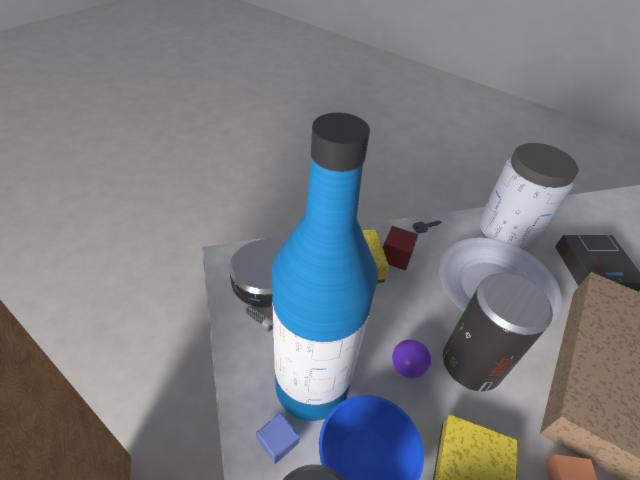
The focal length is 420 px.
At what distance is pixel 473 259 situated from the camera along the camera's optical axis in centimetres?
56.0

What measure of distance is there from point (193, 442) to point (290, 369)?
854mm

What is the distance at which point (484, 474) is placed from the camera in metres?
0.363

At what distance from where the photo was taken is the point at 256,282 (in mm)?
476

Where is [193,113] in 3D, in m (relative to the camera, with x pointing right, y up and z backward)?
(-0.631, 0.631, -2.093)

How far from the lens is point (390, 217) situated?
5.442 ft

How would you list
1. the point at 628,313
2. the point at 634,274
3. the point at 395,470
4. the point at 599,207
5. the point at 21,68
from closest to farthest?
1. the point at 395,470
2. the point at 628,313
3. the point at 634,274
4. the point at 599,207
5. the point at 21,68

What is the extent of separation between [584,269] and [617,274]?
4.0 centimetres

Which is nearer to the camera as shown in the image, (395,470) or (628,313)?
(395,470)

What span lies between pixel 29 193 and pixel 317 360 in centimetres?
174.0

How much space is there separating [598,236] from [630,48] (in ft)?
6.654

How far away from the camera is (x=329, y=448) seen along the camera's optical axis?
0.379 metres

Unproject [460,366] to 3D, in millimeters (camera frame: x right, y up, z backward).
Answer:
(142, -128, -424)

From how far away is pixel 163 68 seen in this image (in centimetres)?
240.3

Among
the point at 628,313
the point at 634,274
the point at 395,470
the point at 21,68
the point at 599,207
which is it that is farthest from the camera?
the point at 21,68

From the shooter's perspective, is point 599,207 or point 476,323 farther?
point 599,207

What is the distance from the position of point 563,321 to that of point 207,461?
879 mm

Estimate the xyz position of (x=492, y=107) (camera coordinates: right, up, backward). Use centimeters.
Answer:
(95.8, 73.6, -233.2)

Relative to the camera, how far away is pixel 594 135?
2193 millimetres

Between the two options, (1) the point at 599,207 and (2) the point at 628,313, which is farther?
(1) the point at 599,207

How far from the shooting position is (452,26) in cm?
244.2

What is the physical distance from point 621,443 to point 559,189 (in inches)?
10.93

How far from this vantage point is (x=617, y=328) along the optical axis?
1.486ft
